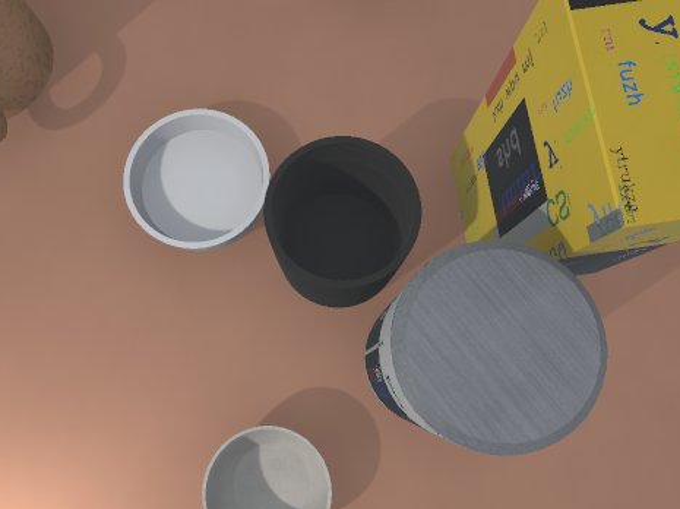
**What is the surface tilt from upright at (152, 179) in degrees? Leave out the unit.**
89

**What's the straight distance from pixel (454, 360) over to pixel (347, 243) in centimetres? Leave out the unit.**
13.8

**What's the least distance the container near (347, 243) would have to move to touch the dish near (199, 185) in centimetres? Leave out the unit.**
1.0

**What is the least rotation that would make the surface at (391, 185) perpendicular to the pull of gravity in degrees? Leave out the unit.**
90

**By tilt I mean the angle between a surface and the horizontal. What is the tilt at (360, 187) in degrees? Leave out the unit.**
89

